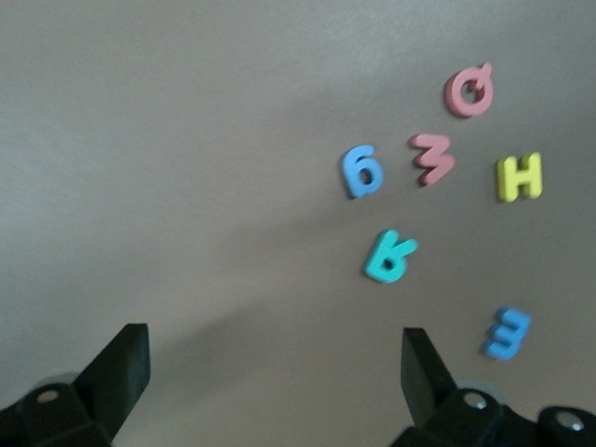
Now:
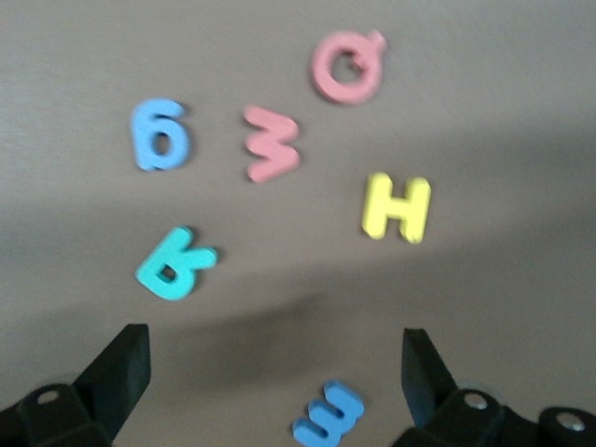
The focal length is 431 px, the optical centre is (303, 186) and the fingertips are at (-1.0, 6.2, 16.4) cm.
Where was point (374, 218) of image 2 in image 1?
[510, 188]
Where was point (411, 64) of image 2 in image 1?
[508, 77]
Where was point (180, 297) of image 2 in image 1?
[398, 278]
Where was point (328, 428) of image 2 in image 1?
[511, 340]
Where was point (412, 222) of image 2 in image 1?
[533, 184]
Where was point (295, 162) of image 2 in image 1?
[451, 164]
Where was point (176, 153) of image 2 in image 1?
[376, 180]
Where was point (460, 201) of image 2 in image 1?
[557, 161]
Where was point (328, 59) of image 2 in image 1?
[460, 89]
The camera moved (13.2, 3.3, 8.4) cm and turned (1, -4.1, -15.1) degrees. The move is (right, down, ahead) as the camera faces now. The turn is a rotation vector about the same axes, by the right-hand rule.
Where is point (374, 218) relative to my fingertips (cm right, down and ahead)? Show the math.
In image 1: (510, 188)
Lens distortion: small
Corrected for the turn = (510, 188) rotated by (-1, 4.1, 15.1) degrees = (540, 256)
Shift in x = 540 - 374 = 166 px
Pixels from centre = 540 - 303 = 237 px
Depth = (focal length · move right - pixels from centre · move ahead) / shift = (431 · 13.2 - 237 · 8.4) / 166 = (5689.2 - 1990.8) / 166 = 3698.4 / 166 = 22.3 cm
Right of the camera = (x - centre x) · depth / focal length = (374 - 303) · 22.3 / 431 = 3.7 cm
Down from the camera = (y - centre y) · depth / focal length = (218 - 186) · 22.3 / 431 = 1.7 cm
From the fingertips = (right, down, depth) - fingertips = (3.7, 1.7, 22.3) - (-1.0, 6.2, 16.4) = (4.7, -4.5, 5.9) cm
Between the fingers? no
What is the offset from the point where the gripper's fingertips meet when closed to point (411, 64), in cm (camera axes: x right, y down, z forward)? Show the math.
In image 1: (508, 77)
Lens distortion: small
Corrected for the turn = (508, 77) rotated by (-1, 4.1, 15.1) degrees = (568, 144)
Shift in x = 568 - 411 = 157 px
Pixels from centre = 568 - 303 = 265 px
Depth = (focal length · move right - pixels from centre · move ahead) / shift = (431 · 13.2 - 265 · 8.4) / 157 = (5689.2 - 2226) / 157 = 3463.2 / 157 = 22.1 cm
Right of the camera = (x - centre x) · depth / focal length = (411 - 303) · 22.1 / 431 = 5.5 cm
Down from the camera = (y - centre y) · depth / focal length = (64 - 186) · 22.1 / 431 = -6.3 cm
From the fingertips = (right, down, depth) - fingertips = (5.5, -6.3, 22.1) - (-1.0, 6.2, 16.4) = (6.5, -12.5, 5.7) cm
Between the fingers? no
